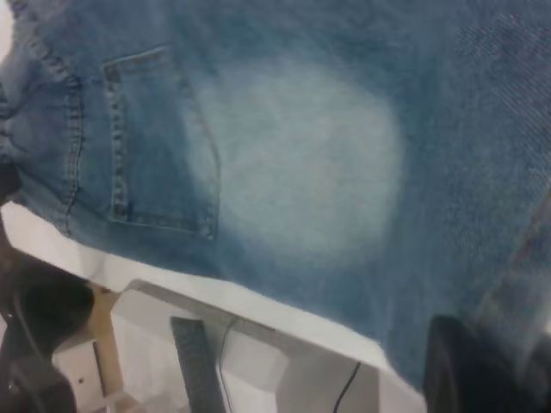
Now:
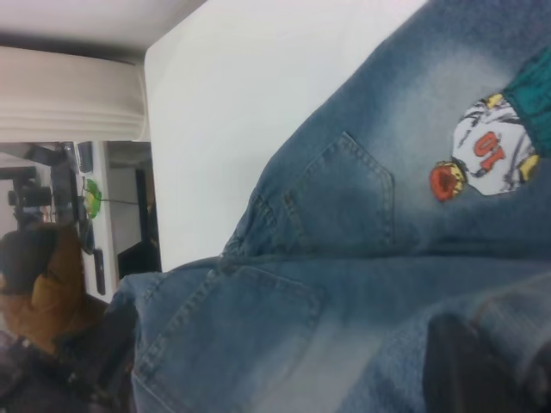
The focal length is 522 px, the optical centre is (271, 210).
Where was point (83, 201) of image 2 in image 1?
out of view
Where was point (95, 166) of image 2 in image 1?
out of view
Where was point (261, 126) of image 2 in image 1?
out of view
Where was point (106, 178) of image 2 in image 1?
out of view
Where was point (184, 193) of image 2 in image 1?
out of view
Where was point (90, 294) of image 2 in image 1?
out of view
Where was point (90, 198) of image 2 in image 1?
out of view
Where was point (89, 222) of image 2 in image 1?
out of view
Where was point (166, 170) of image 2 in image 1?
out of view
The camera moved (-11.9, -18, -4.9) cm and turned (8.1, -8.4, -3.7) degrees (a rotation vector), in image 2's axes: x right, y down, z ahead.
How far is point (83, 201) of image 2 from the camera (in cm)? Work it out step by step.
Same point in image 1: out of view, so can't triangulate
Depth by eye ≈ 190.3 cm
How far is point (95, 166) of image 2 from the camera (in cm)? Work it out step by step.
Same point in image 1: out of view, so can't triangulate
Depth by eye ≈ 174.3 cm
